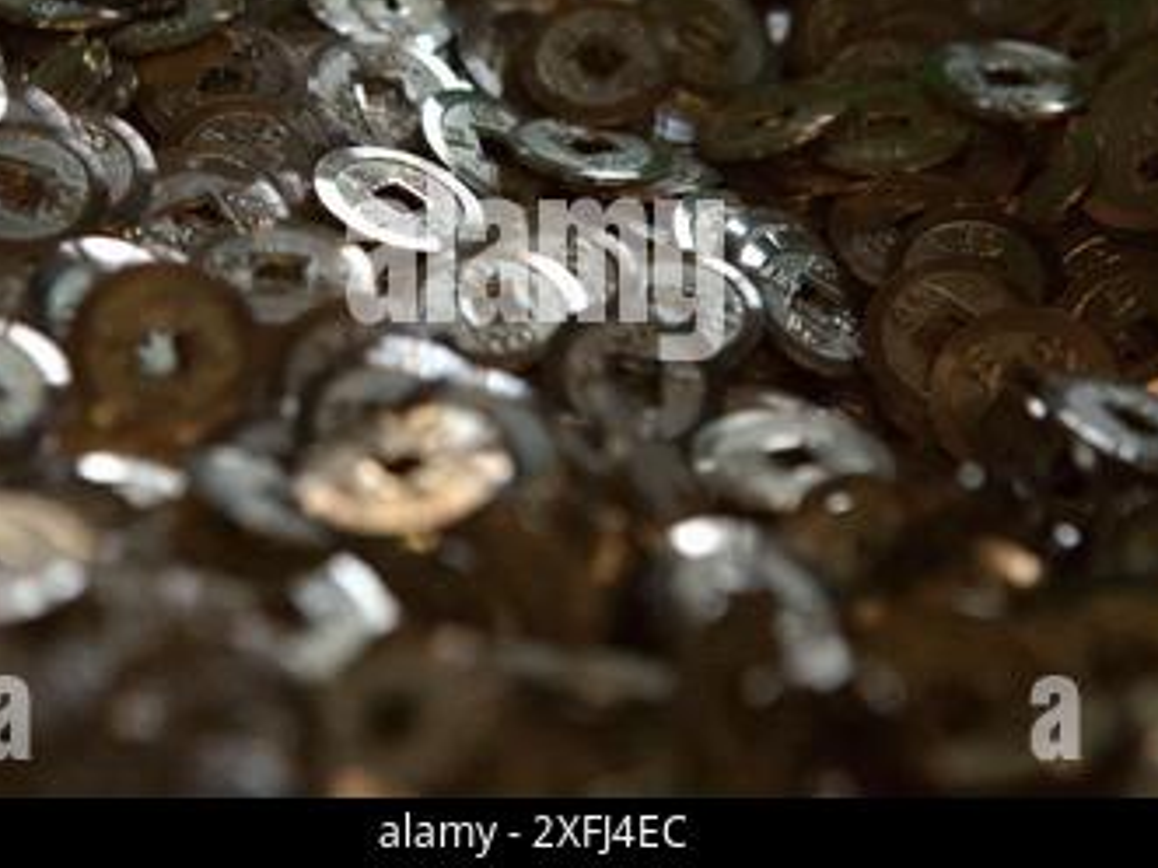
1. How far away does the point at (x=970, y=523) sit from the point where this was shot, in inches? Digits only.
12.6
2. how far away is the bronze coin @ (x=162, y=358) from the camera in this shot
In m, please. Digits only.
0.334
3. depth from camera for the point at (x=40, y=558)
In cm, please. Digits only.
30.1
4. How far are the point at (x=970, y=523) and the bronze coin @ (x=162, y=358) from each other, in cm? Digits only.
8.9
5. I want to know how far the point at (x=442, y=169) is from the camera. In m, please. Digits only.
0.388
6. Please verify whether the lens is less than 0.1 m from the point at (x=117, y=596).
no
